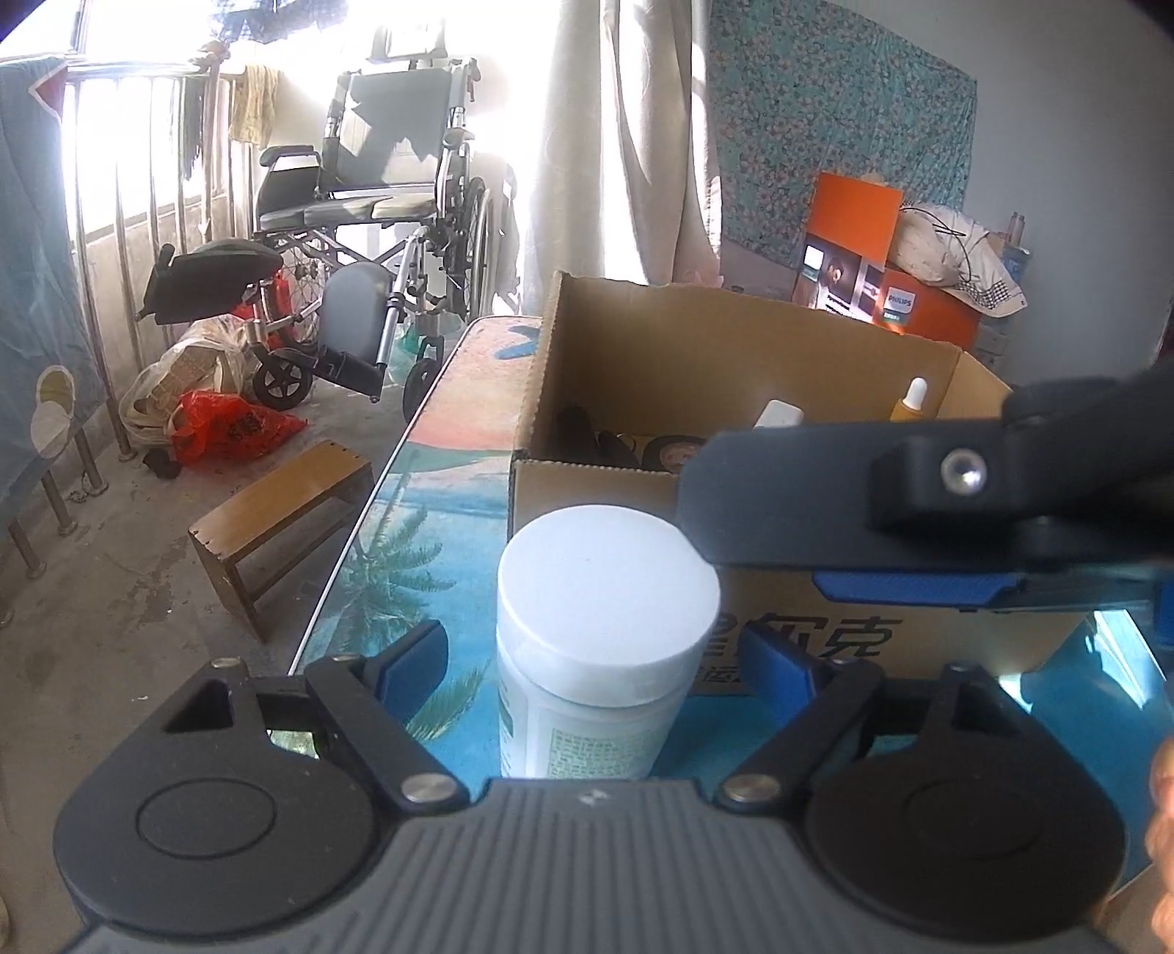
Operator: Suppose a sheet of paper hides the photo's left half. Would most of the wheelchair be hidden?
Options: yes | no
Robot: yes
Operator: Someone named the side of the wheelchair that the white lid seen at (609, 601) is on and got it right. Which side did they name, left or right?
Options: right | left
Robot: right
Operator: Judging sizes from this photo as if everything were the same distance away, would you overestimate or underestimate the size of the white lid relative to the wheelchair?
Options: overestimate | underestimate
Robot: overestimate
